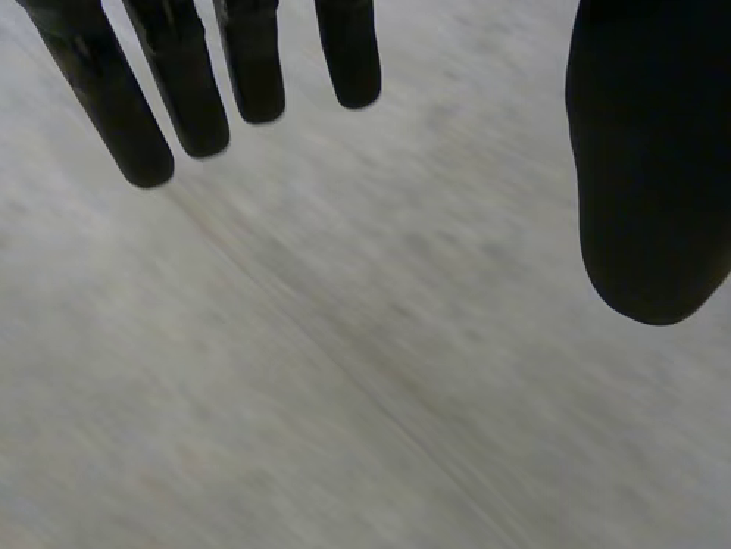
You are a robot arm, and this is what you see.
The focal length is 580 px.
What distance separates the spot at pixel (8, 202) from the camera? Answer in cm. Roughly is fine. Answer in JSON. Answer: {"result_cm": 59}
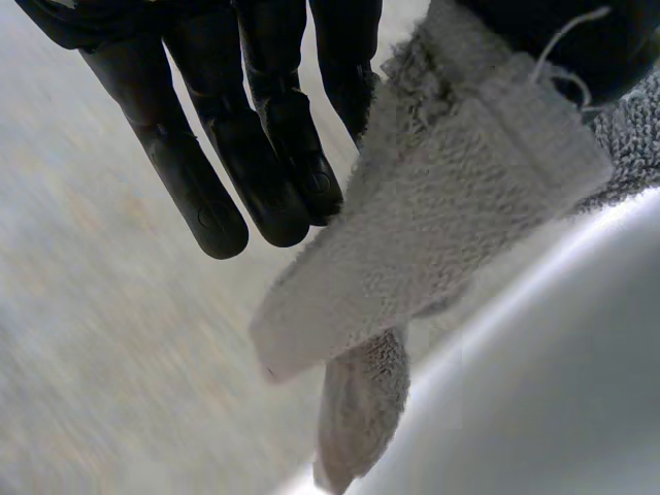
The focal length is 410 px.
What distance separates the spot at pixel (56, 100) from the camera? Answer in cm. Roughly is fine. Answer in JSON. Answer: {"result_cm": 49}
